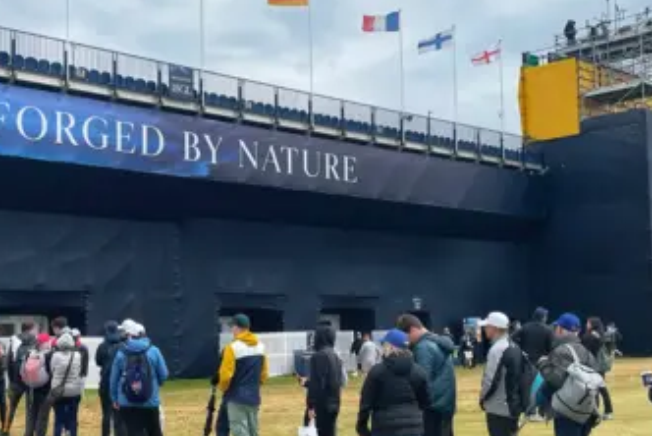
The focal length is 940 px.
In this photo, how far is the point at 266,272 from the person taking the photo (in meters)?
34.3

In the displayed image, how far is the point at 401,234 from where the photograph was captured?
40.2 metres

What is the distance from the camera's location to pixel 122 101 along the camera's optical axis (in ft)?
91.7

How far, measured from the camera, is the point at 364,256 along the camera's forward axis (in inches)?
1513

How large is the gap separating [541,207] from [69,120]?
24926 mm

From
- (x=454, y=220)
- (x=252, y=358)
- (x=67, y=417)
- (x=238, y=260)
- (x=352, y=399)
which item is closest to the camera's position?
(x=252, y=358)

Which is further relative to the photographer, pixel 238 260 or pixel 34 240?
pixel 238 260

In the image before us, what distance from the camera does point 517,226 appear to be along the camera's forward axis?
4446 cm

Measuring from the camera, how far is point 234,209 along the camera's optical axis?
32766 mm

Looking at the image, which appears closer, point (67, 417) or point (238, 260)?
point (67, 417)

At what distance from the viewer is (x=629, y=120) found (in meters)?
42.5

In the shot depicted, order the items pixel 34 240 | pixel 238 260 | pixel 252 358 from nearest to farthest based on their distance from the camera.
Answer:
pixel 252 358, pixel 34 240, pixel 238 260

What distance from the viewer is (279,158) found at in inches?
1280

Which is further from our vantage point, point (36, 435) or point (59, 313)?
point (59, 313)

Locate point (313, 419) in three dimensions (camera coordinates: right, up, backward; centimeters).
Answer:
(-15, -214, -1013)

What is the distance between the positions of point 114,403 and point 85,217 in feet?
59.7

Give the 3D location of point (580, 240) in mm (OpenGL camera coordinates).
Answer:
(11149, -988, -43658)

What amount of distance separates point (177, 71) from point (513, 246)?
21201 mm

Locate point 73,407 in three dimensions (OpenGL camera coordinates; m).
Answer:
(-3.50, -2.64, -12.86)

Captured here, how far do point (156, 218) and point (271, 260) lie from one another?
5312 millimetres

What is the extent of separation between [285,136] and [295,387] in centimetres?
1022

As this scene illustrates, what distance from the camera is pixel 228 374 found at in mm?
10255

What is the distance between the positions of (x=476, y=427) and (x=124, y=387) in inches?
297
